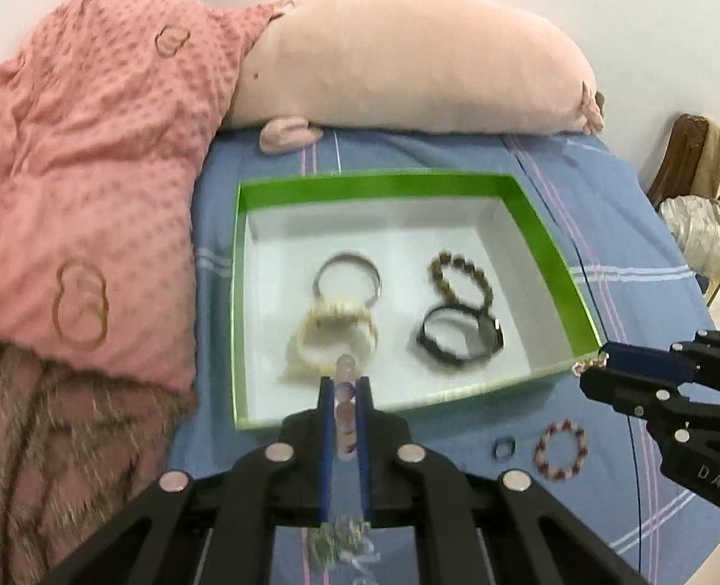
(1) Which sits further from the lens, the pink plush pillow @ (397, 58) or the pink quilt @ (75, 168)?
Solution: The pink plush pillow.
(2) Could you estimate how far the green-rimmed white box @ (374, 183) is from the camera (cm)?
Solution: About 30.9 cm.
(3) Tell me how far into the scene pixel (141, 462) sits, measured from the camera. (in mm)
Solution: About 194 mm.
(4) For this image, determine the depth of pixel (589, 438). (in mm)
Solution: About 256 mm.
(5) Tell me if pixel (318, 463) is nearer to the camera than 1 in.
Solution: No.
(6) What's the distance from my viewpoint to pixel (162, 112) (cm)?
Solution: About 27.6 cm.
